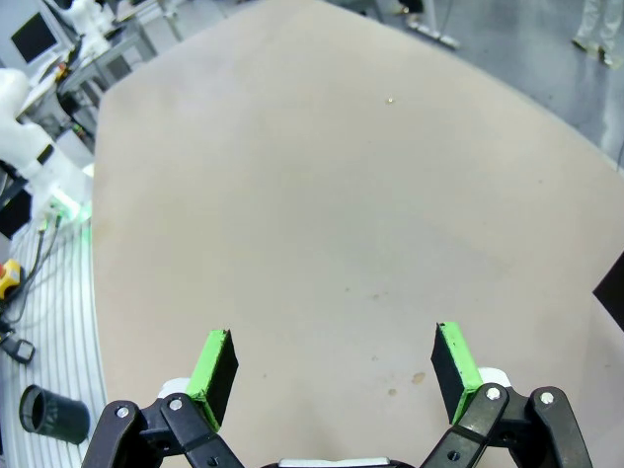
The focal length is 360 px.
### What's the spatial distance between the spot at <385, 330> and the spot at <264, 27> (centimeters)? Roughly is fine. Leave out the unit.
73

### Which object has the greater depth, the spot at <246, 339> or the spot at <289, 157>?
spot at <289, 157>

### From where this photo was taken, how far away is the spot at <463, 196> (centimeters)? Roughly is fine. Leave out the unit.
33

